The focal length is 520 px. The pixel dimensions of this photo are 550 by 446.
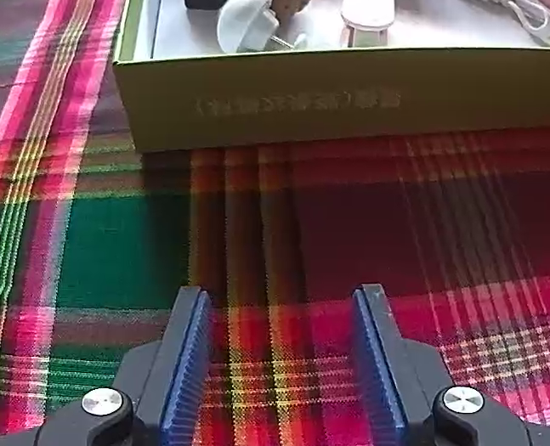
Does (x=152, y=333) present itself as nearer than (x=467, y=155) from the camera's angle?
Yes

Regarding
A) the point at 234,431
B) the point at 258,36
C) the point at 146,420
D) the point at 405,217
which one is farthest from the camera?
the point at 258,36

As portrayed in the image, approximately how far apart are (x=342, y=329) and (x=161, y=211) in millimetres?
61

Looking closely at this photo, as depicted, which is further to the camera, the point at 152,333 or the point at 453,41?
the point at 453,41

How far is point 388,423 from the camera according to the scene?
8.1 cm

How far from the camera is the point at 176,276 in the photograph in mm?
138

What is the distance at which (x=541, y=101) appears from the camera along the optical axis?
152mm

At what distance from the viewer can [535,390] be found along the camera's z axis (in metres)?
0.12

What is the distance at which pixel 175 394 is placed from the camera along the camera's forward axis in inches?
3.33

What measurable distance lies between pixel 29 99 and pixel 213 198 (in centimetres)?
8.7

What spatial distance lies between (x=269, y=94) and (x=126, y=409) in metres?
0.09

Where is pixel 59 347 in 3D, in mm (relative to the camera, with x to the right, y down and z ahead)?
(-56, 33, 126)

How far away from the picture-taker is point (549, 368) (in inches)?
4.73

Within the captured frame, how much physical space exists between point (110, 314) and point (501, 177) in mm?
122

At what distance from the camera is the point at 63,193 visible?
153 mm

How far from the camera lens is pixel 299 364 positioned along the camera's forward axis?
0.12 m

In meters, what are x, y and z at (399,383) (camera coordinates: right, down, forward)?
(0.021, 0.028, 0.086)

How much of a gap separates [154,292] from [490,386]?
0.292ft

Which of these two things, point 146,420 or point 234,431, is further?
point 234,431

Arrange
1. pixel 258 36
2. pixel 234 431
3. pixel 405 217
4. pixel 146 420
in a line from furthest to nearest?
pixel 258 36
pixel 405 217
pixel 234 431
pixel 146 420

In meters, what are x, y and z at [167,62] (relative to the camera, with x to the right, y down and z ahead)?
(-0.028, -0.041, 0.129)

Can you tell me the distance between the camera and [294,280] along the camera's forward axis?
0.448 feet

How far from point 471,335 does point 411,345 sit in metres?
0.04
